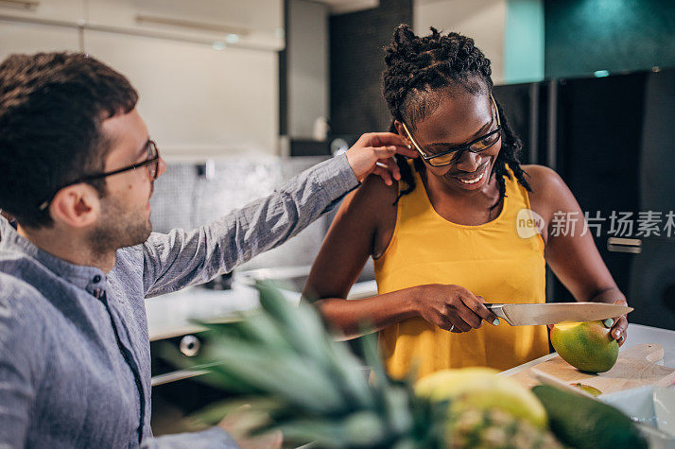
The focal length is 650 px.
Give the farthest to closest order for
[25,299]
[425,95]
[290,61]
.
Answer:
[290,61]
[425,95]
[25,299]

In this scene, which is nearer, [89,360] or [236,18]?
[89,360]

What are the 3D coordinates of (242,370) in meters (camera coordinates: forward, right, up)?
(0.54, -0.08, -0.12)

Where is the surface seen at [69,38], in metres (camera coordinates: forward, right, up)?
(2.18, -0.90, 0.62)

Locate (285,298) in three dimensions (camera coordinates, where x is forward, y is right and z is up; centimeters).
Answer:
(60, -5, -7)

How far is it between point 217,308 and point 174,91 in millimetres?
844

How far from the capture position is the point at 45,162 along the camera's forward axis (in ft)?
2.52

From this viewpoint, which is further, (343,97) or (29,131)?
(343,97)

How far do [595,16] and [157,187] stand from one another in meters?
2.01

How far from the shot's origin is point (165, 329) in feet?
7.15

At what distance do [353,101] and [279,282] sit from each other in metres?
3.03

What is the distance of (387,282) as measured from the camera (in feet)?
4.24

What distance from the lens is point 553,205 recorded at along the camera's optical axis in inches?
51.2

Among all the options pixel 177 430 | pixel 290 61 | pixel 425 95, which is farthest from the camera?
pixel 290 61

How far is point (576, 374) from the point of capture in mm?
1038

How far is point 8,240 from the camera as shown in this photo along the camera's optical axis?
0.80 metres

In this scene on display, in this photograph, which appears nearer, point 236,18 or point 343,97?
point 236,18

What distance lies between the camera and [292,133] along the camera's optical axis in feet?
11.0

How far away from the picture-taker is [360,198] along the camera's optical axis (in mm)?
1288

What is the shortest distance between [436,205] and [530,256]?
0.68ft

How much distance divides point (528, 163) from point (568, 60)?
2.44 feet

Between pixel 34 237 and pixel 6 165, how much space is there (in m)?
0.10

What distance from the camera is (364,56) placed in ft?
11.4
